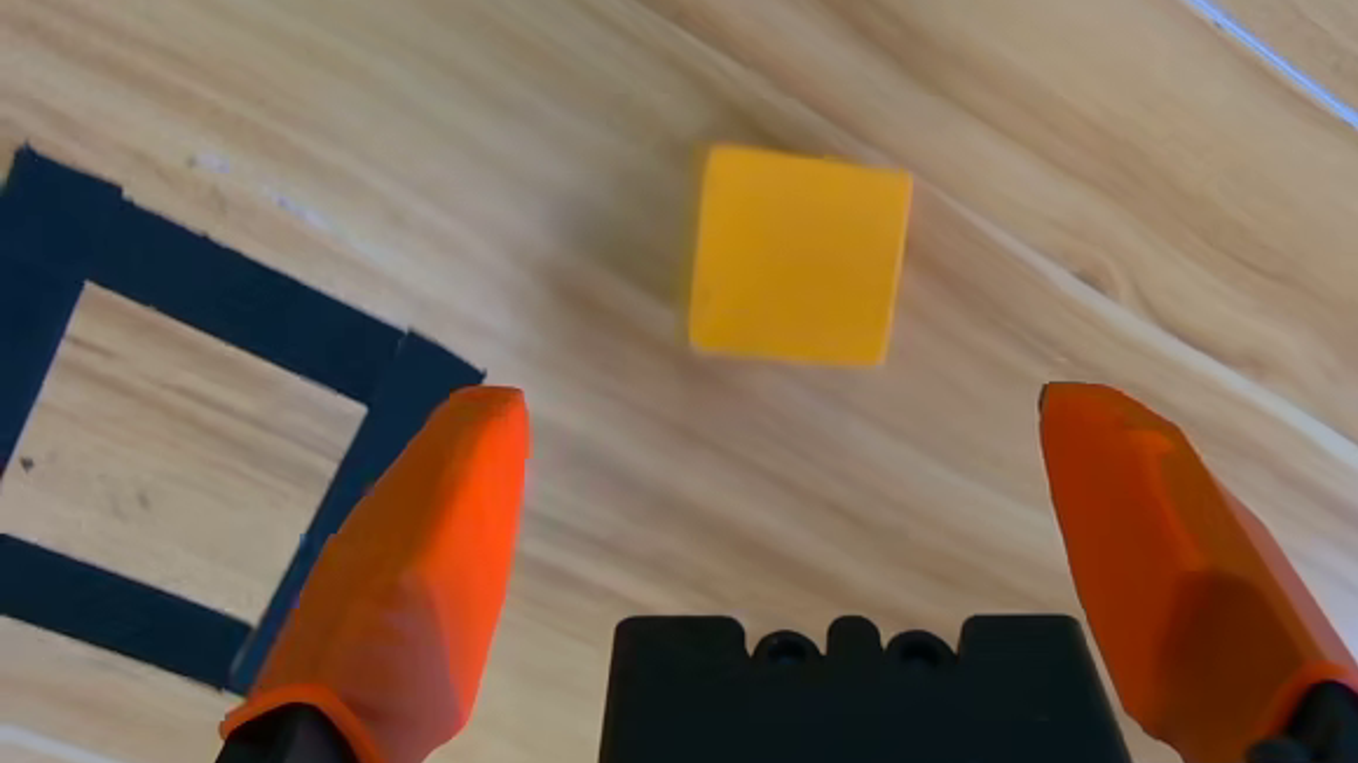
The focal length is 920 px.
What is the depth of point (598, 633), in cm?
23.1
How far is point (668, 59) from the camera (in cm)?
19.7
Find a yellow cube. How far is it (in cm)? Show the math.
Pixel: (799, 230)
Edges: (697, 245), (899, 271)
Apparent span = sqrt((899 - 697)**2 + (271 - 245)**2) = 204 px
Physical span ~ 3.9 cm
Distance from the camera = focal length * physical span / apparent span = 920 * 3.9 / 204 = 17.6 cm
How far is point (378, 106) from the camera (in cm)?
19.2
